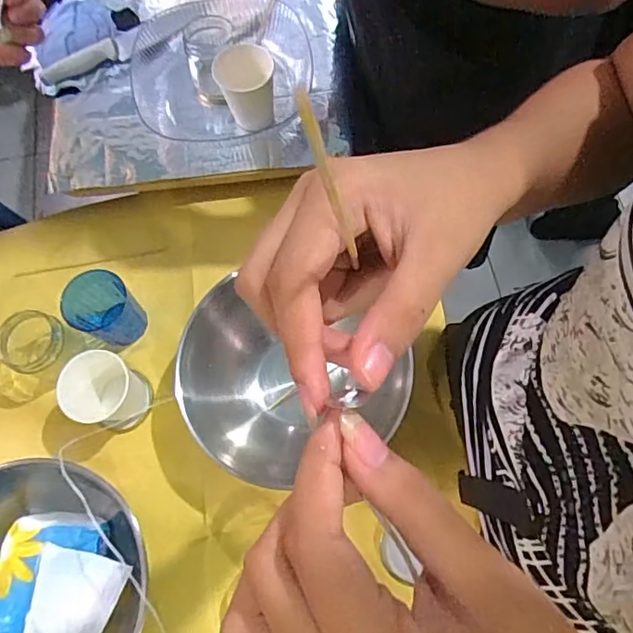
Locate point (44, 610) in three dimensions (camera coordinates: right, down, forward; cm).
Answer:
(-26.2, 28.2, 55.4)

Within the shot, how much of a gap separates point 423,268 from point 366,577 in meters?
0.095

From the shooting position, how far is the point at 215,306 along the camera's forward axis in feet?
1.679

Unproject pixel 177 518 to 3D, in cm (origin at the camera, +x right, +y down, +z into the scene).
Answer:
(-14.9, 21.6, 60.7)

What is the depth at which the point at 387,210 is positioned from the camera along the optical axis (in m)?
0.186

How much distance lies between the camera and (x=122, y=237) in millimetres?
718

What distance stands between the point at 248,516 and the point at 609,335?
0.471 meters

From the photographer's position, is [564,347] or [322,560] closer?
[322,560]

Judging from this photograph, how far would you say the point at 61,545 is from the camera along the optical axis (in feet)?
1.853

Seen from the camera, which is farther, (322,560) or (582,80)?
(582,80)

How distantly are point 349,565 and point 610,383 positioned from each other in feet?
0.554

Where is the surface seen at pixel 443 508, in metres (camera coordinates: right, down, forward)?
(0.038, 0.056, 0.163)

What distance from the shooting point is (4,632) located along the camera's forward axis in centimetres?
54.8

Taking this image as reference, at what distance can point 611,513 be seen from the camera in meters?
0.260

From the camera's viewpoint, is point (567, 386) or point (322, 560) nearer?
point (322, 560)

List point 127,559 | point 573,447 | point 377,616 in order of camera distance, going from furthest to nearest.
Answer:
point 127,559, point 573,447, point 377,616

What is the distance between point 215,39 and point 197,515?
599 mm

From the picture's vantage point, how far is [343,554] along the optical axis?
5.81 inches

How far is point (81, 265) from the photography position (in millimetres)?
708

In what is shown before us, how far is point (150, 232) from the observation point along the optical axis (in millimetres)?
717

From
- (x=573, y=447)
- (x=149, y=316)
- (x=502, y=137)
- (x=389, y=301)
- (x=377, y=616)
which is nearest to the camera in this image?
(x=377, y=616)

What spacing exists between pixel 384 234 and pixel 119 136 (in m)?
0.630

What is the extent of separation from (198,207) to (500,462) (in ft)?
1.662
